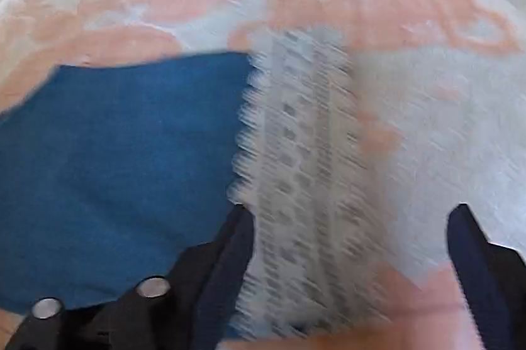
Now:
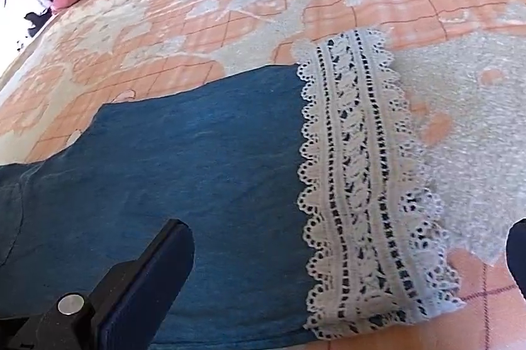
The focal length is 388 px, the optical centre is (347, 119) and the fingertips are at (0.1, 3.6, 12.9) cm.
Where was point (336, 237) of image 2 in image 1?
[265, 236]
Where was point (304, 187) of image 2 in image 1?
[235, 178]
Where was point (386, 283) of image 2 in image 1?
[312, 290]
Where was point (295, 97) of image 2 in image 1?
[243, 85]
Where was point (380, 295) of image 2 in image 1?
[306, 301]
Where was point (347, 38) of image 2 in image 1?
[306, 31]
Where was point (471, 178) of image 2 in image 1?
[410, 195]
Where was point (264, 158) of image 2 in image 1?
[203, 143]
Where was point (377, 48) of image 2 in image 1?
[334, 47]
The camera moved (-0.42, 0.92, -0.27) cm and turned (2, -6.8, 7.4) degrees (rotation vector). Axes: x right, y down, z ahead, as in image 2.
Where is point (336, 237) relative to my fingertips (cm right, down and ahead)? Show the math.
In image 1: (265, 236)
Lens distortion: too large to triangulate
Depth ≈ 18.4 cm
Right of the camera ≈ -0.5 cm
Down from the camera ≈ 5.8 cm
Offset = (right, down, depth) - fingertips = (-0.5, 5.8, 18.4) - (0.1, 3.6, 12.9) = (-0.6, 2.2, 5.5) cm
Would the fingertips close on that exact spot? no
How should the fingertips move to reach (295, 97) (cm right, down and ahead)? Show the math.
In image 1: (243, 85)
Lens distortion: small
Without the rotation = (243, 85) rotated by (-2, 6.8, -7.4) degrees = (289, 110)
Disparity in y = 110 - 97 = 13 px
Pixels from centre = 110 - 119 = -9 px
Depth = (focal length · move down - pixels from centre · move ahead) / disparity = (388 · 0.92 - (-9) · (-0.27)) / 13 = (356.96 - 2.43) / 13 = 354.53 / 13 = 27.3 cm
Right of the camera = (x - centre x) · depth / focal length = (295 - 347) · 27.3 / 388 = -3.7 cm
Down from the camera = (y - centre y) · depth / focal length = (97 - 119) · 27.3 / 388 = -1.5 cm
Offset = (right, down, depth) - fingertips = (-3.7, -1.5, 27.3) - (0.1, 3.6, 12.9) = (-3.8, -5.1, 14.4) cm
Would the fingertips close on that exact spot? no
